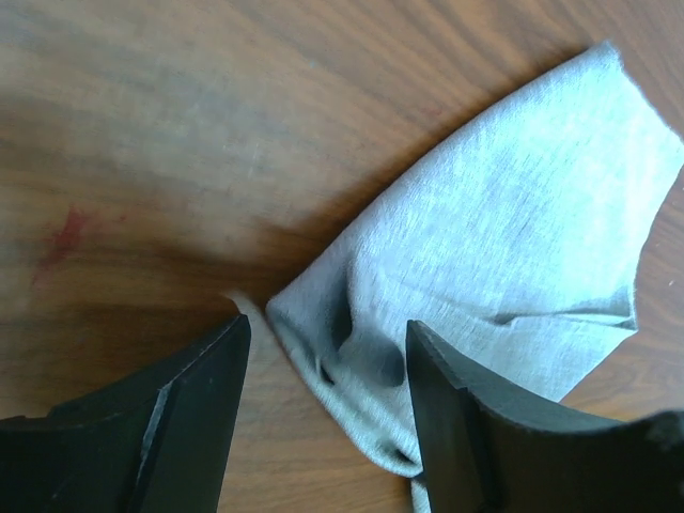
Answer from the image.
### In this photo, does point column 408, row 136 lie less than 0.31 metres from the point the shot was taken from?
yes

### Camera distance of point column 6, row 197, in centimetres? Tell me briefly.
Point column 6, row 197 sits 10.3 centimetres from the camera.

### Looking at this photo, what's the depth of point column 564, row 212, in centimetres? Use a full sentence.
Along the camera's viewing axis, point column 564, row 212 is 25.5 centimetres out.

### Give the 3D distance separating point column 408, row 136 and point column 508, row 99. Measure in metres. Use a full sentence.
The vector from point column 408, row 136 to point column 508, row 99 has a length of 0.049 metres.

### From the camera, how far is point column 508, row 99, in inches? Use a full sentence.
The z-distance from the camera to point column 508, row 99 is 7.1 inches.

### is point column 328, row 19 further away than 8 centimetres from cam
yes

